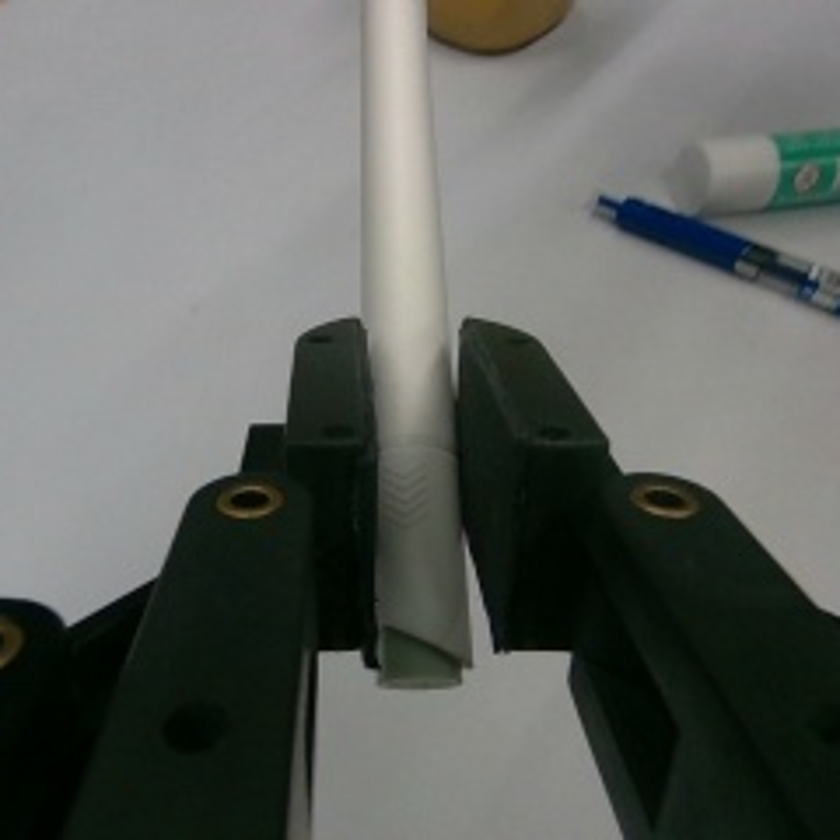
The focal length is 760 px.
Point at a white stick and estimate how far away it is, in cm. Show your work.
Location: (407, 264)
Endpoints: (361, 346), (449, 343)
Size in the image = sqrt((449 - 361)^2 + (346 - 343)^2) = 88 px
True size ≈ 1.1 cm
Depth = focal length * true size / size in the image = 760 * 1.1 / 88 = 9.5 cm
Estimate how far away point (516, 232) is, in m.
0.268
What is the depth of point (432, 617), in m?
0.086
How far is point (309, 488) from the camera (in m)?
0.079
